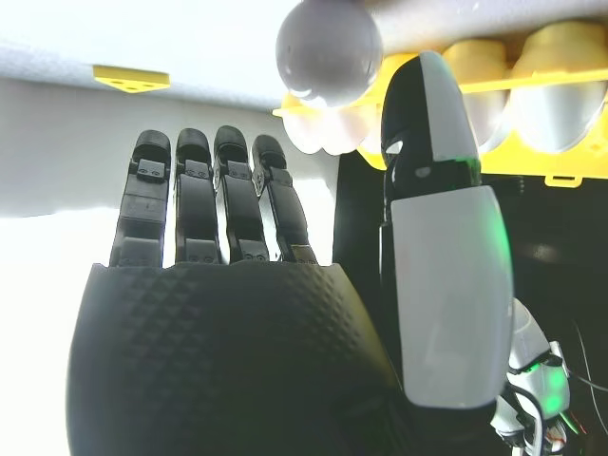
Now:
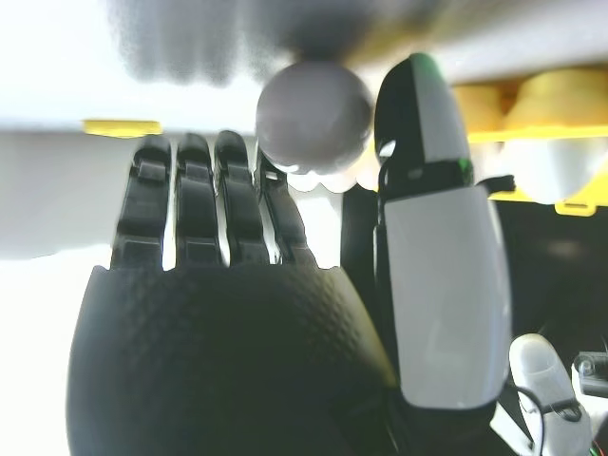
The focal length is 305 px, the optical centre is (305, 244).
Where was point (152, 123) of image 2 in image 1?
[162, 76]
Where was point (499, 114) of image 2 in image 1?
[505, 66]
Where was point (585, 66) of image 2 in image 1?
[585, 19]
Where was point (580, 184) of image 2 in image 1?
[576, 136]
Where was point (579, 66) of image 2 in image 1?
[580, 18]
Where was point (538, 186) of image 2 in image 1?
[538, 135]
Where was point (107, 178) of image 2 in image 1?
[108, 137]
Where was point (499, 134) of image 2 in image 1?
[505, 82]
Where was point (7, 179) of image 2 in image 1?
[6, 128]
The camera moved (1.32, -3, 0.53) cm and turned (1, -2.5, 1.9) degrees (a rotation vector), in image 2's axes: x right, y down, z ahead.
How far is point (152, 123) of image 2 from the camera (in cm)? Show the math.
Same point in image 1: (162, 76)
Lens distortion: too large to triangulate
Depth by eye ≈ 22.8 cm
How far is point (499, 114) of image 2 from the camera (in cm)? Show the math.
Same point in image 1: (505, 66)
Lens distortion: too large to triangulate
Depth by eye ≈ 14.2 cm
